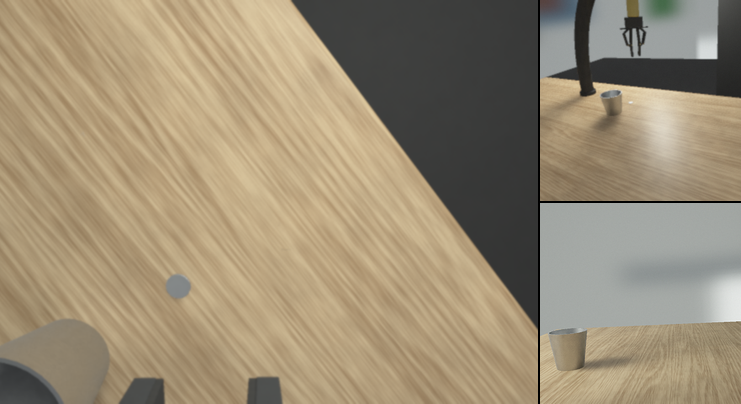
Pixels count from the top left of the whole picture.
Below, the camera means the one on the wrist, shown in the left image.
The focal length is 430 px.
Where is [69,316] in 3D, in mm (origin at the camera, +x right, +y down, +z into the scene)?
(-159, 91, 339)

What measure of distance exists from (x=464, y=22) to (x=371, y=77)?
0.26 metres

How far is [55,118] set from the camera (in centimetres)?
31.6

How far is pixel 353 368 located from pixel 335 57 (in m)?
0.92

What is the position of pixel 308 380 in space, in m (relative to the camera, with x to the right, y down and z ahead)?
(0.030, 0.138, 0.336)

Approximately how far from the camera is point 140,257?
328 millimetres

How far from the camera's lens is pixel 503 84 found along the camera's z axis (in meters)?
1.09

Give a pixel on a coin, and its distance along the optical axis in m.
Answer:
(178, 285), 0.328 m

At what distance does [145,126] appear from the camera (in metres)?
0.31

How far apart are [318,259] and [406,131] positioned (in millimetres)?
887

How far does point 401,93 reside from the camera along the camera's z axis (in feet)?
3.63

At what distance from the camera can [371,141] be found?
30.6 centimetres

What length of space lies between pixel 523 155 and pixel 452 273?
0.96 m

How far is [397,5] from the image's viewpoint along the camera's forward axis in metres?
1.08

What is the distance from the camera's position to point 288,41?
29.9cm

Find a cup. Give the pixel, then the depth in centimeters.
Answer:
[41,353], 27.0 centimeters
